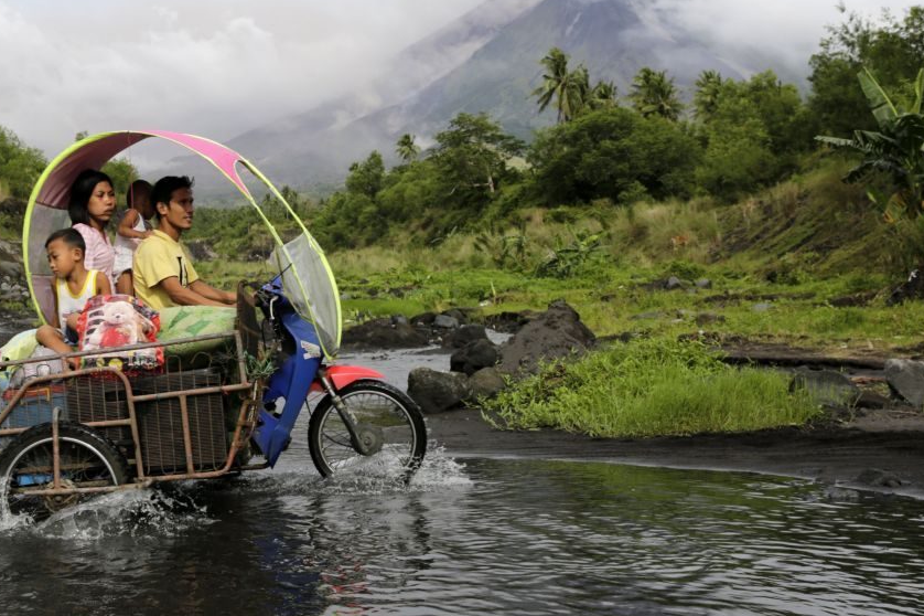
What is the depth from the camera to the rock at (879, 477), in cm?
759.8
